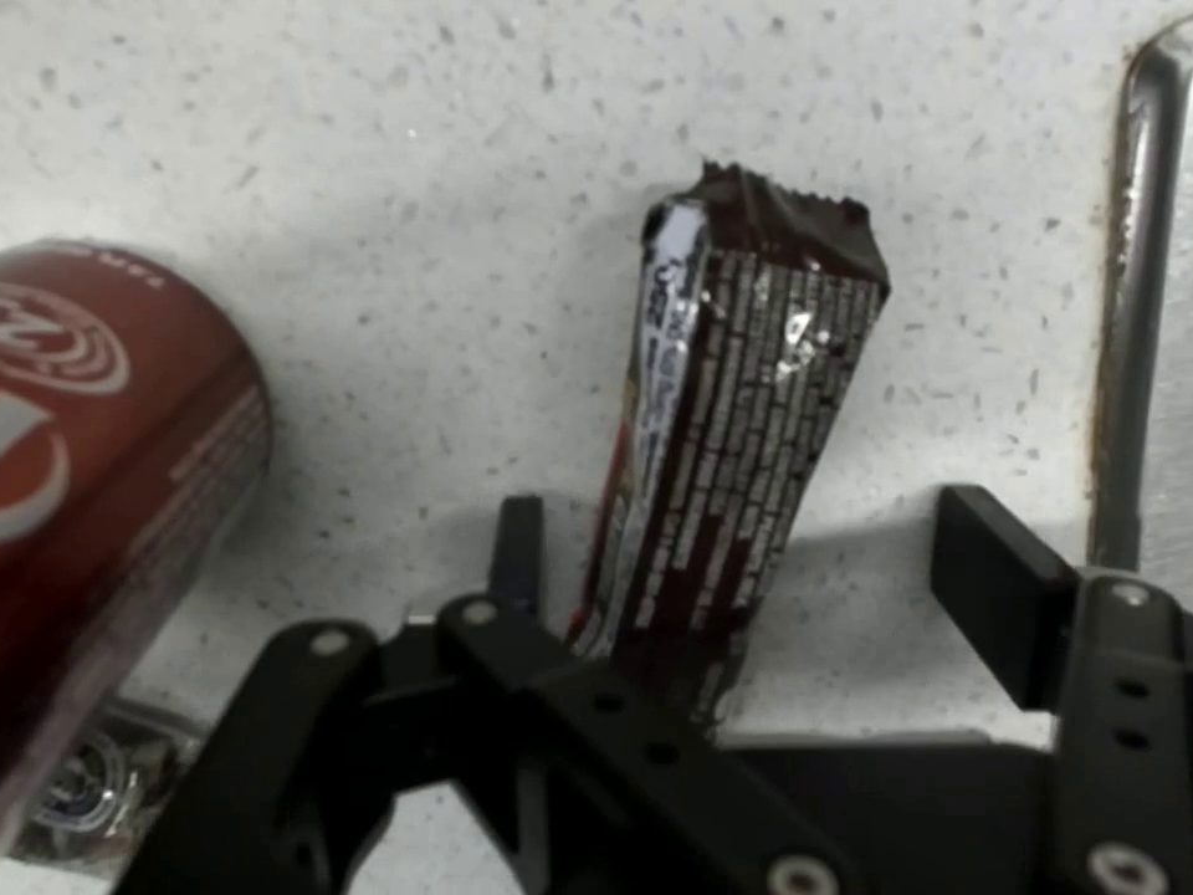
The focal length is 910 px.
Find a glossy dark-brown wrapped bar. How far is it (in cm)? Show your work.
Pixel: (742, 436)
Edge pixels: (622, 405), (811, 479)
Apparent size = √((811 - 622)² + (479 - 405)²) = 203 px
Real size ≈ 3.0 cm
Distance from the camera = focal length · real size / apparent size = 910 · 3.0 / 203 = 13.4 cm
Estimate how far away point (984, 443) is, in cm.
15.9
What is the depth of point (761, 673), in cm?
17.9
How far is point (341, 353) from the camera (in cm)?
15.3
